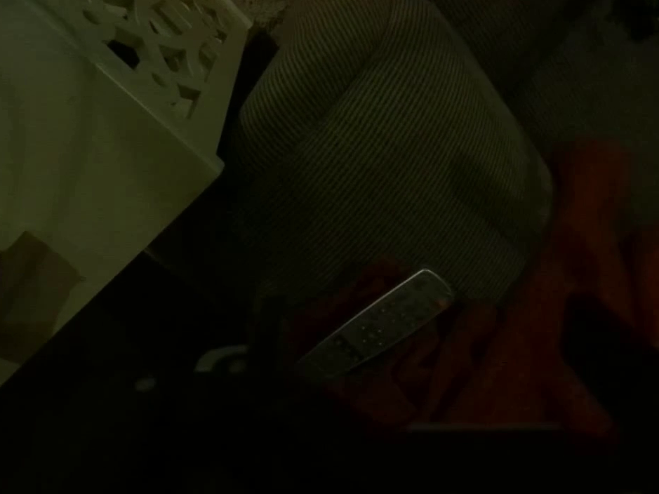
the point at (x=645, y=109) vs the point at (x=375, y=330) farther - The point at (x=645, y=109).
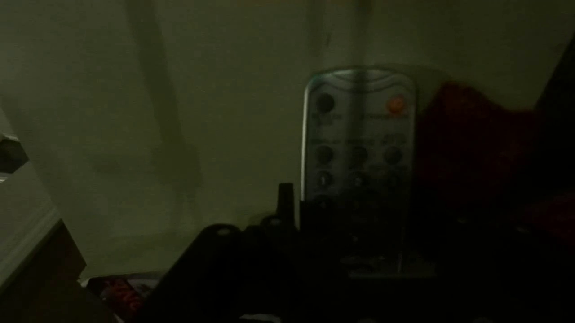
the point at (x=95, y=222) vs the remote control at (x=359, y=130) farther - The point at (x=95, y=222).
